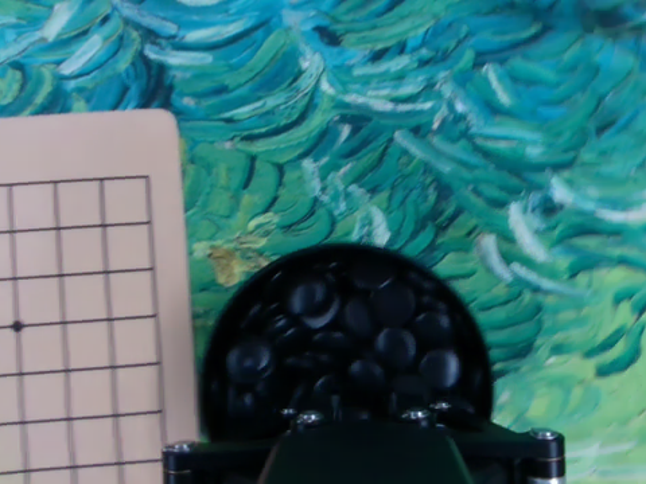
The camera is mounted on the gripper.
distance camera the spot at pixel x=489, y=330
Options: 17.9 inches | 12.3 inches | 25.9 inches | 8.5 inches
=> 12.3 inches
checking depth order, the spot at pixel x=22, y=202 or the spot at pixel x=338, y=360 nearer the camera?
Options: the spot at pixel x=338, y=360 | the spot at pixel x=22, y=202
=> the spot at pixel x=338, y=360
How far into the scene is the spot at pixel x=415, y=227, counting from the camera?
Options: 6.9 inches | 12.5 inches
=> 12.5 inches
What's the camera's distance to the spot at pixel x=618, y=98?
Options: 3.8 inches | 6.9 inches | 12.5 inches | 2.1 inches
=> 12.5 inches
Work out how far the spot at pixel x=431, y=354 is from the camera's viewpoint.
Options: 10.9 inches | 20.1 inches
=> 10.9 inches
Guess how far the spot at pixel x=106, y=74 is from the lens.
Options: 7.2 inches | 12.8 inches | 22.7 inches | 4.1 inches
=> 12.8 inches
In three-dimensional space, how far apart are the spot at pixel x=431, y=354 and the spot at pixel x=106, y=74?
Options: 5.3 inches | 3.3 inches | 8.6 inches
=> 8.6 inches
